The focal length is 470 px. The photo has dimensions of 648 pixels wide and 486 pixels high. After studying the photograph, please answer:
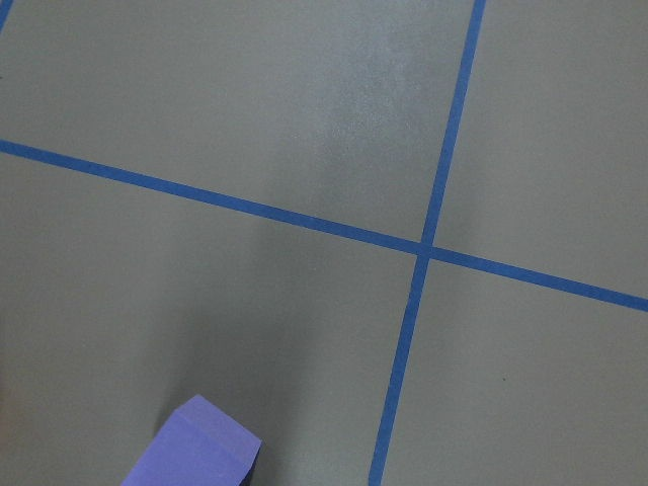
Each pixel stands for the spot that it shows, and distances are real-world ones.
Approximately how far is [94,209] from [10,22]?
183 mm

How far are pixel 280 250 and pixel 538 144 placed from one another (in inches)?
9.12

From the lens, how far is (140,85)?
0.39m

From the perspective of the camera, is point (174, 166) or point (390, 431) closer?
point (390, 431)

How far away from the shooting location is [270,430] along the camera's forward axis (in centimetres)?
35.3

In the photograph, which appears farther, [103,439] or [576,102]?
[576,102]

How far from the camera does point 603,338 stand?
1.207ft

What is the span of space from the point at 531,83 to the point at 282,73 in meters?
0.21

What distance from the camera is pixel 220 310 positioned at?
0.36m

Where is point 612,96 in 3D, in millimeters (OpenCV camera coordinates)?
(246, -124, 397)

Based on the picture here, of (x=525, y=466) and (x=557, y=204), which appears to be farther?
(x=557, y=204)

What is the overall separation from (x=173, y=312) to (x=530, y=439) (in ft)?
0.95

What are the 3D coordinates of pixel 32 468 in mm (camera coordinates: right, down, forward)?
(-217, 169, 345)

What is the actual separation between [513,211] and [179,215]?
0.889 feet

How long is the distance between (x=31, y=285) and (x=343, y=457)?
0.28 metres

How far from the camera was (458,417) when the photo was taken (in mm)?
357

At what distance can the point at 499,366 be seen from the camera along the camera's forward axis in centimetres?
36.3

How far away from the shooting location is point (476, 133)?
0.39 metres

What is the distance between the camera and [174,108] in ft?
1.27

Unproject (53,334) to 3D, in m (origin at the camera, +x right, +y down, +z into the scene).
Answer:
(-0.209, 0.072, 0.359)

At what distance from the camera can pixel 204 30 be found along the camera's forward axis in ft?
1.31
